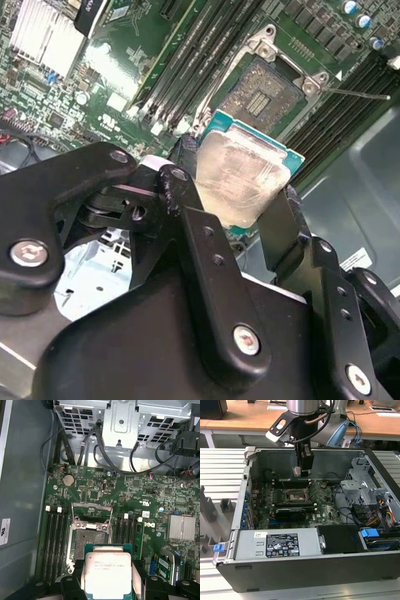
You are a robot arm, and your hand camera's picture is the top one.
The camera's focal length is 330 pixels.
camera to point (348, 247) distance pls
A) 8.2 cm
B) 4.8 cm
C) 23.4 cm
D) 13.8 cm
C
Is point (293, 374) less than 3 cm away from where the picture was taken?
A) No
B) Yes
A
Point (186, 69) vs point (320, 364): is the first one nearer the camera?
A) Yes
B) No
B
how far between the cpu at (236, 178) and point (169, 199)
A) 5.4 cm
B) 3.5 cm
A
